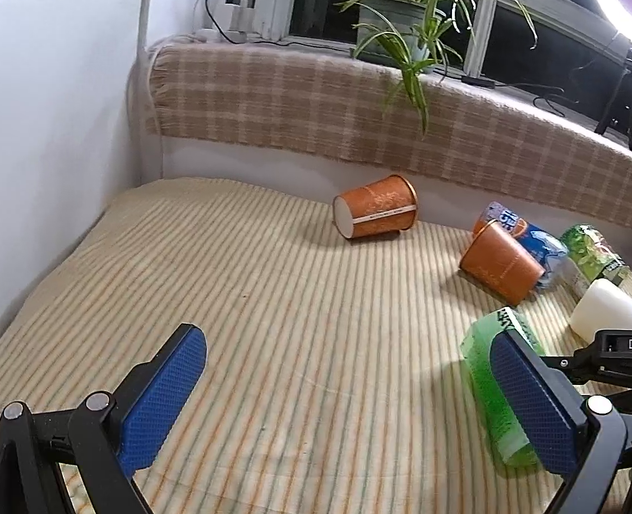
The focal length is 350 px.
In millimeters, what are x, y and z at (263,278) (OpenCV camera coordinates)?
(-51, 21, 331)

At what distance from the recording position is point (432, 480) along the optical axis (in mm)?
184

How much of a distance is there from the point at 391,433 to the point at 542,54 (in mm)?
1363

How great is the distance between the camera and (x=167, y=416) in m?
0.09

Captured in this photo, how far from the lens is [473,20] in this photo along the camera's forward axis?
0.90 meters

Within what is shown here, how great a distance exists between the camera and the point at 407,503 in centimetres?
17.0

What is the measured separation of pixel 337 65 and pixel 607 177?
46.3cm

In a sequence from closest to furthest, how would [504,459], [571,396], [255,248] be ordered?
[571,396]
[504,459]
[255,248]

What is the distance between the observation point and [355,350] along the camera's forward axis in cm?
27.4

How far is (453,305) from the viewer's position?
1.093 feet

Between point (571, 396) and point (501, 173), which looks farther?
point (501, 173)

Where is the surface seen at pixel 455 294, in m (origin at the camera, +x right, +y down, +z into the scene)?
(0.148, 0.042, 0.348)

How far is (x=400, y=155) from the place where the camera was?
0.45m

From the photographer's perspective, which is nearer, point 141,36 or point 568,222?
point 141,36

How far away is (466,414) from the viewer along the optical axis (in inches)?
8.99

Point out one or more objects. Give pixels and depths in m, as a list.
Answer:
- potted plant (398, 17): 0.430 m
- blue snack bag (528, 230): 0.368 m
- white bottle (607, 315): 0.258 m
- green packet (593, 252): 0.328 m
- plaid cushion (398, 118): 0.415 m

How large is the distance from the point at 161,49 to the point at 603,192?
2.411 ft

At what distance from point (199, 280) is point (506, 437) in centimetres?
28.9
